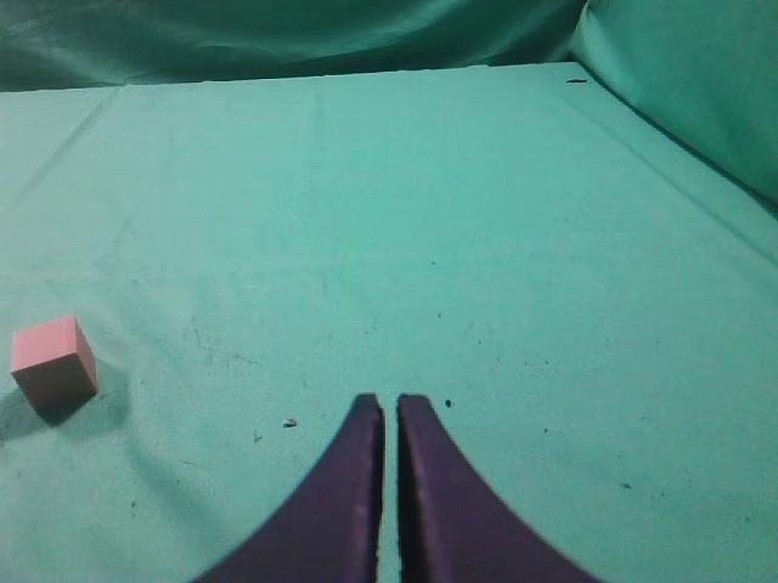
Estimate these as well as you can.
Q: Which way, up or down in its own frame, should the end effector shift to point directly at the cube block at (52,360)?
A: Move the gripper down.
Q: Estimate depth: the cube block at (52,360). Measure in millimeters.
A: Close to 293mm.
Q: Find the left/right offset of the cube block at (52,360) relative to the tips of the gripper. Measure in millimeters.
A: Approximately 160mm to the left.
